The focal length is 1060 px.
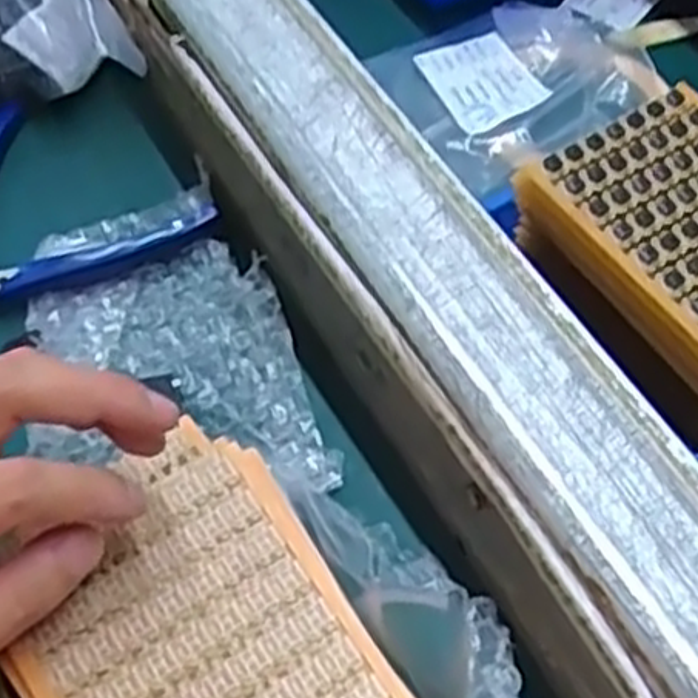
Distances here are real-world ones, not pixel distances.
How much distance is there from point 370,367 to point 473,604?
0.321 ft

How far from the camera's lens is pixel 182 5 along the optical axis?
0.42 m

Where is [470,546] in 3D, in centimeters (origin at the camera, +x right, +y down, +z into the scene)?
(4.0, 6.4, 34.8)

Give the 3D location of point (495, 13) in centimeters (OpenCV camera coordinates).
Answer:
(8.2, -18.8, 58.4)

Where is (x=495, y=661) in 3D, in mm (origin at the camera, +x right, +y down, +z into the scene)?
(39, 82, 283)

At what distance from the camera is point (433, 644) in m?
0.31

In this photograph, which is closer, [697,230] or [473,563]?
[473,563]

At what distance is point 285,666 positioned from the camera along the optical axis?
0.32m

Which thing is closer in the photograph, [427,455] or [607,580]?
[607,580]

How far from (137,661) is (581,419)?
145 millimetres

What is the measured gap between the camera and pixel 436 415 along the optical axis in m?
0.32

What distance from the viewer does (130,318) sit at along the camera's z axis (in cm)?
40.2

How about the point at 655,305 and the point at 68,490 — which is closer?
the point at 68,490

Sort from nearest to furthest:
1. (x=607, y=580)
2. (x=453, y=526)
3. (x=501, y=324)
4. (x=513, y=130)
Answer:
(x=607, y=580) → (x=501, y=324) → (x=453, y=526) → (x=513, y=130)

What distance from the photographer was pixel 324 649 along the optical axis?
12.59 inches

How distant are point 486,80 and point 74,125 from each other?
21.2 cm

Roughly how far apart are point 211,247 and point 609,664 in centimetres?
22.7

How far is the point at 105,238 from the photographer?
43.1cm

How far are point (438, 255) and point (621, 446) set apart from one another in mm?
85

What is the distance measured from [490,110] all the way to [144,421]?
0.30 m

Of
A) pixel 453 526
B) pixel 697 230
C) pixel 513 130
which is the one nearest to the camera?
pixel 453 526

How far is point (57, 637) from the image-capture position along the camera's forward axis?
1.046 ft

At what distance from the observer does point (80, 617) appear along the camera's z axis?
321 mm
